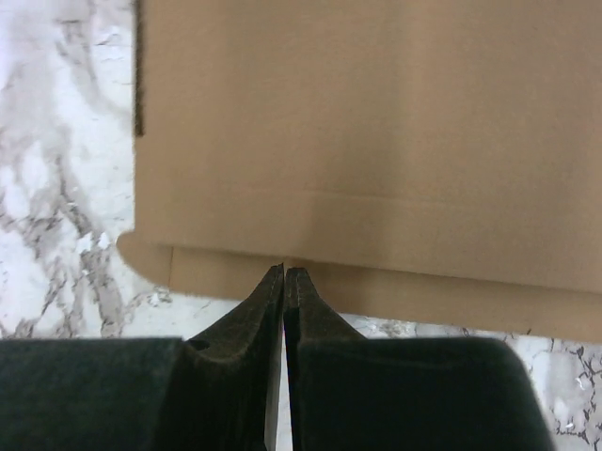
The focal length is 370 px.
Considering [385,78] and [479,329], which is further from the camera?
[479,329]

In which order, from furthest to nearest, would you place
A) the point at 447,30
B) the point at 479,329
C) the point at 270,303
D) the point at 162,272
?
the point at 162,272, the point at 479,329, the point at 447,30, the point at 270,303

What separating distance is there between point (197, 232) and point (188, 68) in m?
0.061

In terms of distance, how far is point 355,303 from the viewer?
6.34 inches

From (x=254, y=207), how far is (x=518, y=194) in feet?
0.308

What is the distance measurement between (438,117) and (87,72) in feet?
0.506

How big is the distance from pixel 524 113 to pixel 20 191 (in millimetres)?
225

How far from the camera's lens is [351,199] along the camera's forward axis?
134 mm

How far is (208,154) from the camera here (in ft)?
0.454

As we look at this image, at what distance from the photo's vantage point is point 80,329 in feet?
0.634

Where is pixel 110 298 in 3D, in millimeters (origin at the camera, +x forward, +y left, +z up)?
(188, 98, -36)

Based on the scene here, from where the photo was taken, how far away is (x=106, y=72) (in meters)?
0.166

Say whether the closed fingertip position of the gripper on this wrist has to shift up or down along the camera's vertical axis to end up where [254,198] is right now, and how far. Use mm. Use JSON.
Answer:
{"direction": "up", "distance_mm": 29}

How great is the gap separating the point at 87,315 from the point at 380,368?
0.659 ft

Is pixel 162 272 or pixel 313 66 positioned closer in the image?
pixel 313 66

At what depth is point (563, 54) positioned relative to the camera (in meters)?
0.120

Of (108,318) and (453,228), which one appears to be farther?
(108,318)

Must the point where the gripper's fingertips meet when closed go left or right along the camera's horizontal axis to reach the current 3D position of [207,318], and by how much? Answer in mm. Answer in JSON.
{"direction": "left", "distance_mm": 40}

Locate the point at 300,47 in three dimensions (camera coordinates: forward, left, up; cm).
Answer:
(12.9, 0.1, 6.3)

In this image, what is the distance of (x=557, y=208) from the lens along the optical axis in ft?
0.415

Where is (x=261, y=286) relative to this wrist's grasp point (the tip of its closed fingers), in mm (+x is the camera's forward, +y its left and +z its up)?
(-30, 7, -1)

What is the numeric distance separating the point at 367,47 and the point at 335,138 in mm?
32

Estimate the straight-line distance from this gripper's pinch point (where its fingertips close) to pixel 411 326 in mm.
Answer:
66

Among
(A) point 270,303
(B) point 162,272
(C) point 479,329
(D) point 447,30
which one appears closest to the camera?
(A) point 270,303

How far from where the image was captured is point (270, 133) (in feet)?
0.440

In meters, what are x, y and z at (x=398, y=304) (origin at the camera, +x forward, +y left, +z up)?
(0.158, -0.041, -0.033)

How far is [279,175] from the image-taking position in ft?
0.446
